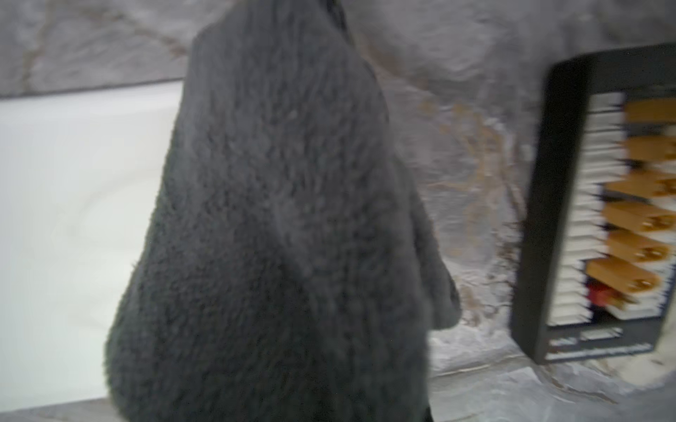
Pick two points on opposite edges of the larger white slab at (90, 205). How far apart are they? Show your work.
Actual size ≈ 16.3 cm
Edges: (90, 91), (90, 398)
Size in pixels = 398 - 91 = 307 px
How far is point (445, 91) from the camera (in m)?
0.11
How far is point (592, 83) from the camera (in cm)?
9.2
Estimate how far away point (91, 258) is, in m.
0.12
